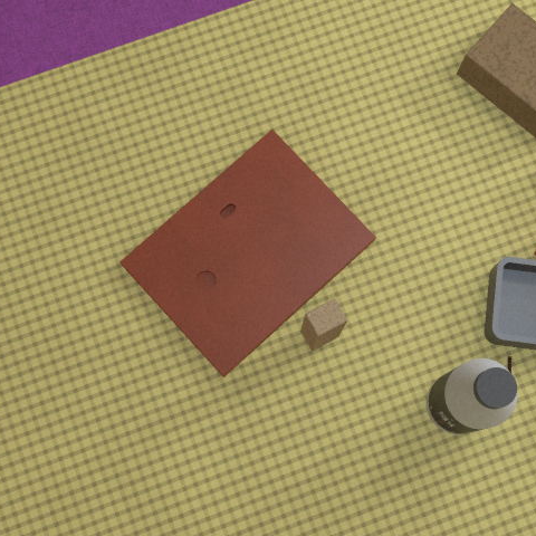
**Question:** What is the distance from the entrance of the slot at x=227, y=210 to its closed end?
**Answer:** 0.3 inches.

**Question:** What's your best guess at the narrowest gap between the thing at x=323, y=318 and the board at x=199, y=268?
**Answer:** 0.6 inches.

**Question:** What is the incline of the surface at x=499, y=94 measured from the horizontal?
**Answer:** 90°.

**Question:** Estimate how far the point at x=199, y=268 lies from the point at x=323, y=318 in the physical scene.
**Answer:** 5.8 inches.

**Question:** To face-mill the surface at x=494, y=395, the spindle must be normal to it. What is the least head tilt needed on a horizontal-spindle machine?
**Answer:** 90°.

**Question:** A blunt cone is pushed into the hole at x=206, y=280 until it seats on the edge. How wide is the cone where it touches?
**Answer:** 0.7 inches.

